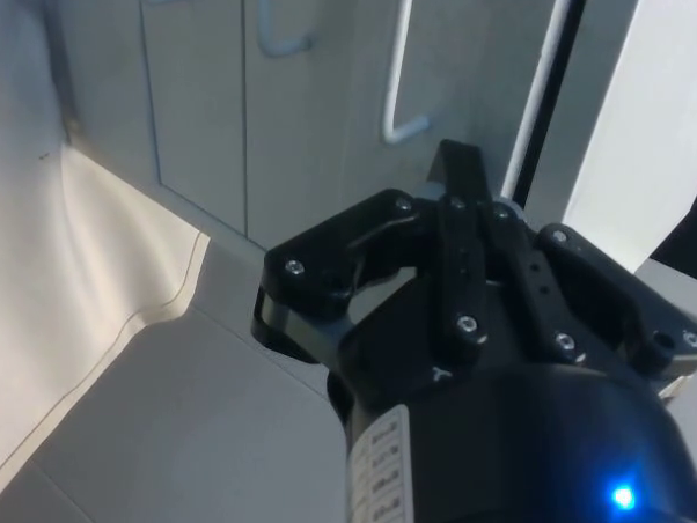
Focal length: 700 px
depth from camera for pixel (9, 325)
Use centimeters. 51.3 cm
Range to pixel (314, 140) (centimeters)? 33.0 cm
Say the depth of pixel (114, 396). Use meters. 1.339 m
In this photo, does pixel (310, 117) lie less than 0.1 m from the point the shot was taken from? no
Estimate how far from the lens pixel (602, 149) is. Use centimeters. 25.3 cm
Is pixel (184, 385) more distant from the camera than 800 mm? yes
